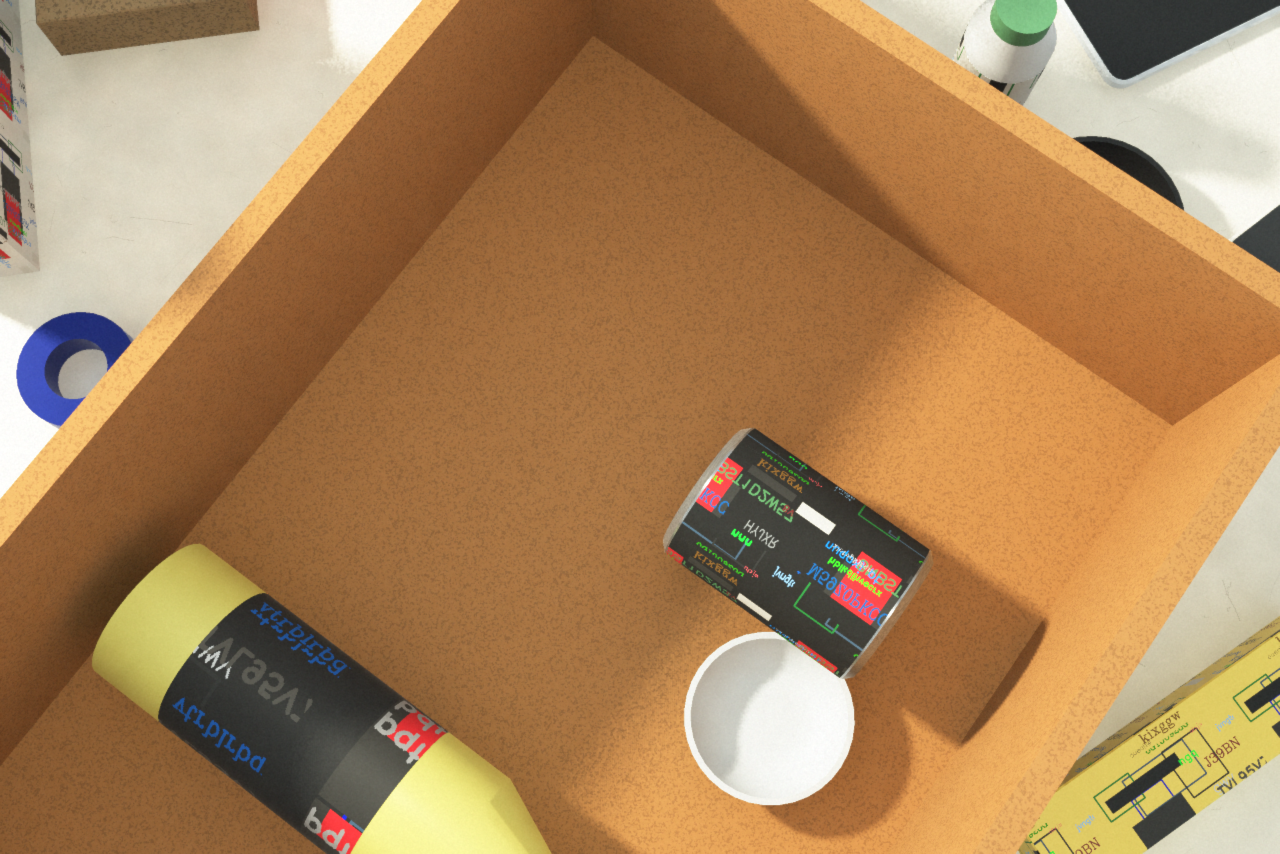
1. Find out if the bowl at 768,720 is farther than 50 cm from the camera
Yes
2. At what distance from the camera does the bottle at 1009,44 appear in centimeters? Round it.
74 cm
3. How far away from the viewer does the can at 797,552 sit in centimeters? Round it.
68 cm
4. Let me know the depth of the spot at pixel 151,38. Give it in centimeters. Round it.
82 cm
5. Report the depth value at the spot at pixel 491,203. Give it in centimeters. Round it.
80 cm
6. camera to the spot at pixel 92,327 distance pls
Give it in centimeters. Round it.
77 cm
